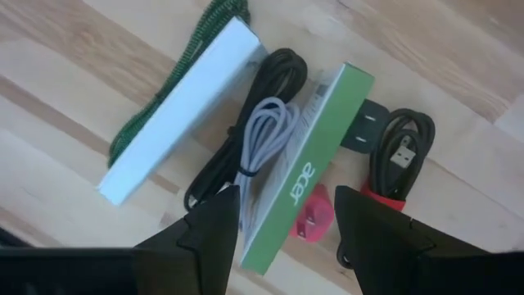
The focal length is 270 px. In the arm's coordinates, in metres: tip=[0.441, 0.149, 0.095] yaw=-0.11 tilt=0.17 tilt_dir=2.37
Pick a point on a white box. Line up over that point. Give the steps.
White box: pixel (182, 113)
Spot straight below the gripper: (291, 176)
Offset right in the image ≈ -0.053 m
Offset up in the image ≈ 0.030 m
Image right, in the arm's axes = (cos(yaw), sin(yaw)) = (cos(-0.11), sin(-0.11)) = (0.994, -0.110)
Image up, in the arm's axes = (-sin(yaw), cos(yaw)) = (0.110, 0.994)
Move = offset right · image right + offset up · image up = -0.053 · (0.994, -0.110) + 0.030 · (0.110, 0.994) = (-0.049, 0.036) m
Target = tip + move = (0.441, 0.149) + (-0.049, 0.036) = (0.392, 0.185) m
Distance to move = √((-0.049)² + 0.036²) = 0.061 m
Lined up already (within 0.02 m)? 0.061 ≥ 0.02, so no
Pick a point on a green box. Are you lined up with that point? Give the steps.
Green box: pixel (309, 168)
Spot straight below the gripper: (291, 176)
Offset right in the image ≈ 0.010 m
Offset up in the image ≈ 0.005 m
Image right, in the arm's axes = (cos(yaw), sin(yaw)) = (cos(-0.11), sin(-0.11)) = (0.994, -0.110)
Image up, in the arm's axes = (-sin(yaw), cos(yaw)) = (0.110, 0.994)
Move = offset right · image right + offset up · image up = 0.010 · (0.994, -0.110) + 0.005 · (0.110, 0.994) = (0.010, 0.004) m
Target = tip + move = (0.441, 0.149) + (0.010, 0.004) = (0.451, 0.153) m
Distance to move = √(0.010² + 0.004²) = 0.011 m
Lined up (within 0.02 m)? 0.011 < 0.02, so yes
